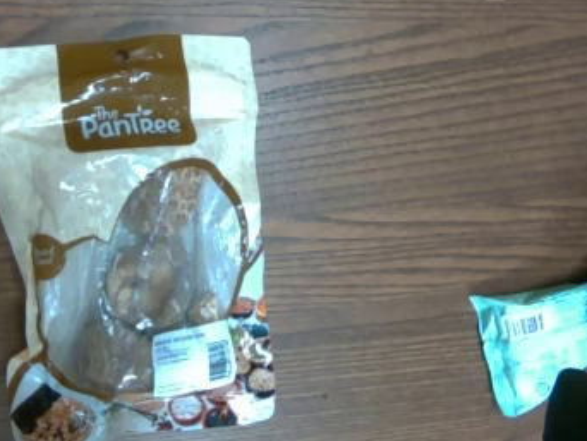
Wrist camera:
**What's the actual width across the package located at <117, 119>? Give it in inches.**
5.3

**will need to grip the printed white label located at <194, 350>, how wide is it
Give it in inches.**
1.8

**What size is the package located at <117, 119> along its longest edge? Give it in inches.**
8.6

